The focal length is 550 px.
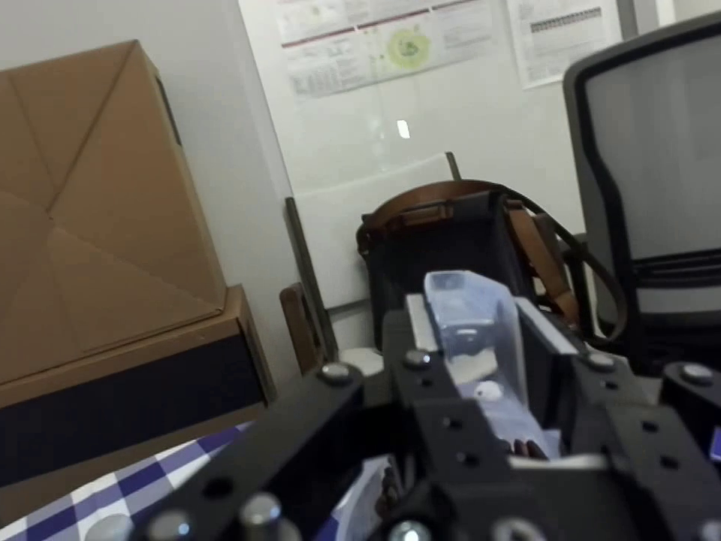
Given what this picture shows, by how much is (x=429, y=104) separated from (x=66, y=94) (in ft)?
3.42

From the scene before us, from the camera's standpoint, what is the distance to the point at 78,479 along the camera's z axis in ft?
3.67

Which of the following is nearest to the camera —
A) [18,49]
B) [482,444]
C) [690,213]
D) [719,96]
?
[482,444]

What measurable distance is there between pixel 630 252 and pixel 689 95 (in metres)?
0.32

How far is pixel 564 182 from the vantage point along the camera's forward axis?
1.85 meters

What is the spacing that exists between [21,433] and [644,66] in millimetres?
1373

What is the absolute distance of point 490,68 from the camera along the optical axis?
69.94 inches

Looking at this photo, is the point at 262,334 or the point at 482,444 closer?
the point at 482,444

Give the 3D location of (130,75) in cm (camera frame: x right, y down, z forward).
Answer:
(-47.9, -40.6, 115.3)

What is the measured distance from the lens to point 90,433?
3.628ft

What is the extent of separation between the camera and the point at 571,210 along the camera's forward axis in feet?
6.09

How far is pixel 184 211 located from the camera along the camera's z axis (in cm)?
118.0

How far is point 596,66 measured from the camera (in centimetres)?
104.7

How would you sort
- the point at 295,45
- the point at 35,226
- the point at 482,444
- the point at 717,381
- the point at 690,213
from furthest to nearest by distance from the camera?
1. the point at 295,45
2. the point at 35,226
3. the point at 690,213
4. the point at 717,381
5. the point at 482,444

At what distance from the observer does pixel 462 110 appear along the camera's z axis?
1.77m

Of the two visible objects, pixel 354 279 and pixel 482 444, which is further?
pixel 354 279

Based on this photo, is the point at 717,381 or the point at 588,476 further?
the point at 717,381

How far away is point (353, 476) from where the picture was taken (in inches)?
4.87

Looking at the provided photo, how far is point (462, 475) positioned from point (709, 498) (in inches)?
1.36

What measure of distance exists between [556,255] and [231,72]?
941 mm

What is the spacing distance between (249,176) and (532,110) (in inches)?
37.88

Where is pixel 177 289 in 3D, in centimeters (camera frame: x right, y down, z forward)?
(-38.6, 4.0, 116.9)

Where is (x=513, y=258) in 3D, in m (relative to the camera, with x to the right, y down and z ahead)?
(0.352, -0.029, 1.265)
